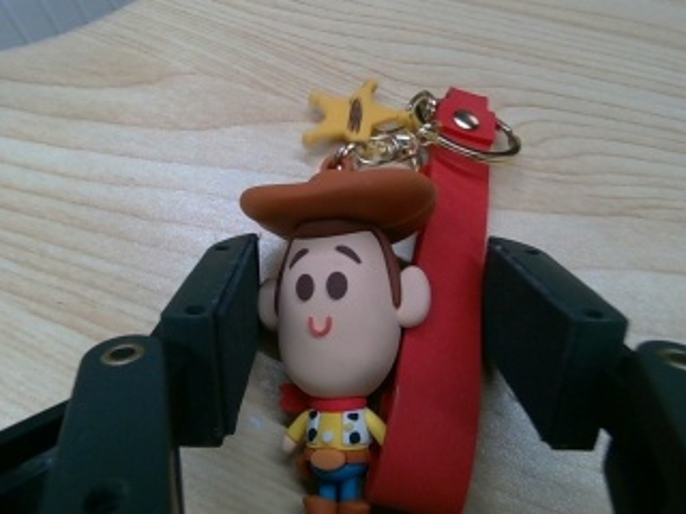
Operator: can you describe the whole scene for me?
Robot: a cowboy figure keychain with a brown hat, a red strap and a yellow star charm is lying on a light wood-grain surface. the dark jaws of a gripper are on either side of it.
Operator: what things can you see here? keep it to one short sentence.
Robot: i can see a cowboy keychain with a red strap, a yellow star charm and gold metal rings, plus the dark gripper jaws and a wood-grain surface.
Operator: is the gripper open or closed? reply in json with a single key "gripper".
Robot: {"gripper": "open"}
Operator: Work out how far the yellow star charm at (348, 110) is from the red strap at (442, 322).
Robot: Measured point to point, the yellow star charm at (348, 110) and the red strap at (442, 322) are 7.2cm apart.
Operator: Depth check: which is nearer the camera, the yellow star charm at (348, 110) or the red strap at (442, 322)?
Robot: Comparing the yellow star charm at (348, 110) and the red strap at (442, 322), the smaller distance from the camera belongs to the red strap.
